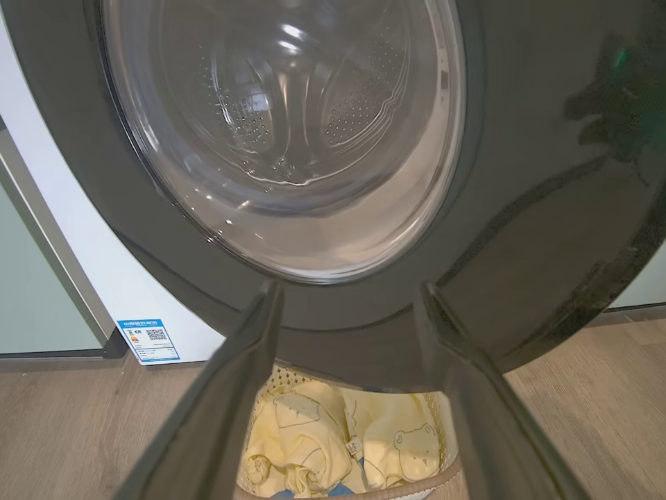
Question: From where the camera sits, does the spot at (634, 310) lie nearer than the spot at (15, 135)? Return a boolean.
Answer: false

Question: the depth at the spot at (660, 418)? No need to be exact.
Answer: 530 millimetres

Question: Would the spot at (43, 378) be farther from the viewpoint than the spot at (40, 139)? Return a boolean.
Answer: true

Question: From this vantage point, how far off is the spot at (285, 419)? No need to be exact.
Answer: 473 millimetres

